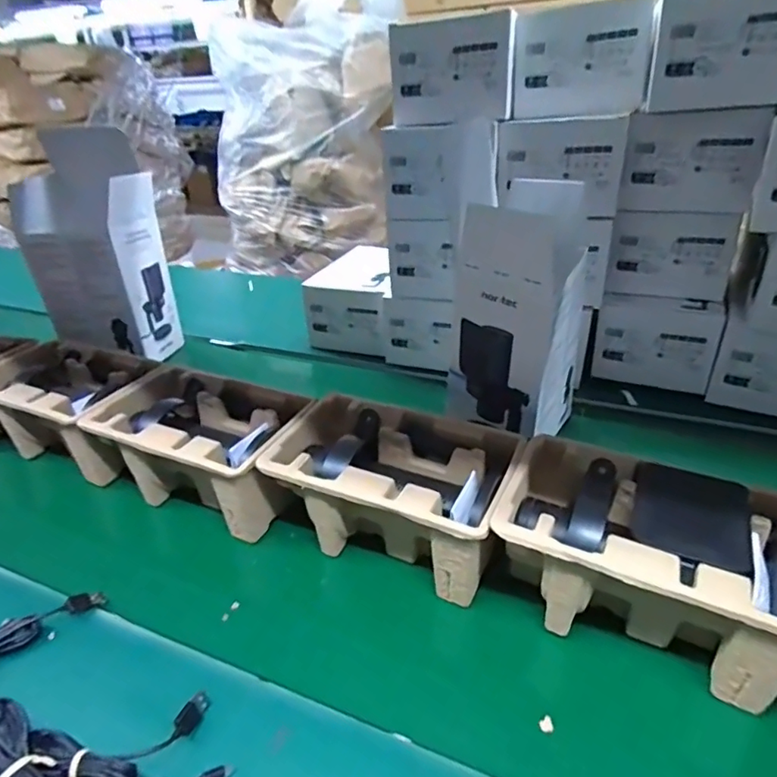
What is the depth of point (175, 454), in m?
0.54
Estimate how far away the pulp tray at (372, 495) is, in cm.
52.0
